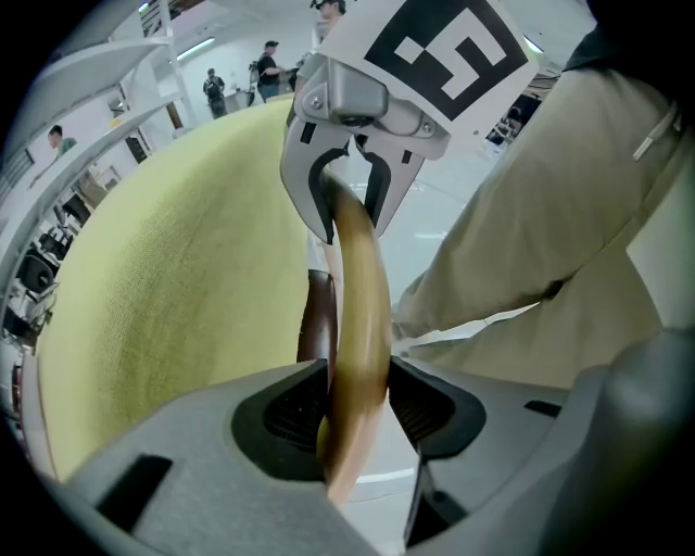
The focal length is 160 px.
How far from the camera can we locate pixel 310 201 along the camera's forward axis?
4.66 inches

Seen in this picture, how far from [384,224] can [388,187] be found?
3.4 centimetres

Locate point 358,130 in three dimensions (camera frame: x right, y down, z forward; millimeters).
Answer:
(4, -93, 83)

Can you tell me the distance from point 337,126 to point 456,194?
175.4 cm

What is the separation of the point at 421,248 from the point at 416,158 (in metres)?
1.033

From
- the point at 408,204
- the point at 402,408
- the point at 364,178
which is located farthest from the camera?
the point at 364,178

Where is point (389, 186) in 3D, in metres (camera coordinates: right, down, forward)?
(0.028, -0.071, 0.115)

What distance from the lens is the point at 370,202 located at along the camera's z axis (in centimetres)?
14.2

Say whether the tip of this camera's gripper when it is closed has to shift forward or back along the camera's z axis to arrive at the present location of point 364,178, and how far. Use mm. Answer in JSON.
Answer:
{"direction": "forward", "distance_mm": 1334}

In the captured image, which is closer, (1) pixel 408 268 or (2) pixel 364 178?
(1) pixel 408 268

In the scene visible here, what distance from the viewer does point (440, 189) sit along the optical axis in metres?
1.352

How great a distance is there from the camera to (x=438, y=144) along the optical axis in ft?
0.287

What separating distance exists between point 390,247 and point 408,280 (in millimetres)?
256

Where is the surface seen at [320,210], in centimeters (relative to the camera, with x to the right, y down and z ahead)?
(-2.6, -5.6, 12.7)

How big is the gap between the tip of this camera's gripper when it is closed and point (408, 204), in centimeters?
137.5

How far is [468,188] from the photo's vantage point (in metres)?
1.402

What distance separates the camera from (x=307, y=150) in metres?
0.090

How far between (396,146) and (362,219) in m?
0.059

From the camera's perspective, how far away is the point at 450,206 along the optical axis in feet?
4.051

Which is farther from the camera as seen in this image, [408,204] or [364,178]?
[364,178]

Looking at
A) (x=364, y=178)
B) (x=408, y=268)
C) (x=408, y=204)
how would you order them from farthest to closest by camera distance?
(x=364, y=178), (x=408, y=204), (x=408, y=268)

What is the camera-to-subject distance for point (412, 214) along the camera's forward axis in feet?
3.860

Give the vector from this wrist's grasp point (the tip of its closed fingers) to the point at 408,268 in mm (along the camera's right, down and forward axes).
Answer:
(332, -114, 858)

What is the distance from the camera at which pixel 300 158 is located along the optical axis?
0.304 feet

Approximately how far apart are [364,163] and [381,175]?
6.325 ft
